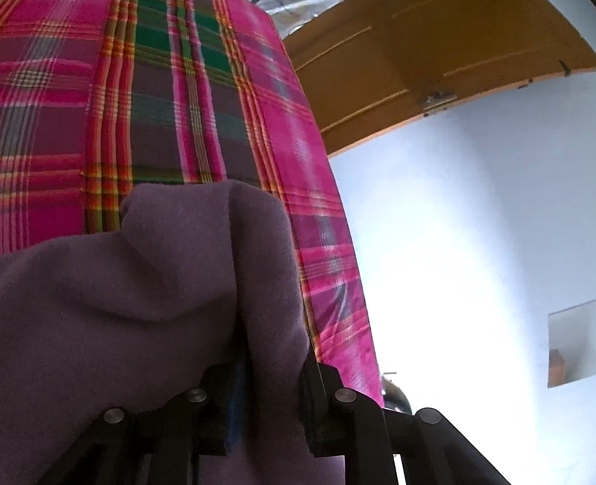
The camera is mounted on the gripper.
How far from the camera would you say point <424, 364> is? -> Point <424, 364> sits about 129.4 cm away.
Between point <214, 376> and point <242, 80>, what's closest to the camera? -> Point <214, 376>, it seems.
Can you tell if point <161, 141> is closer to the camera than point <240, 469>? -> no
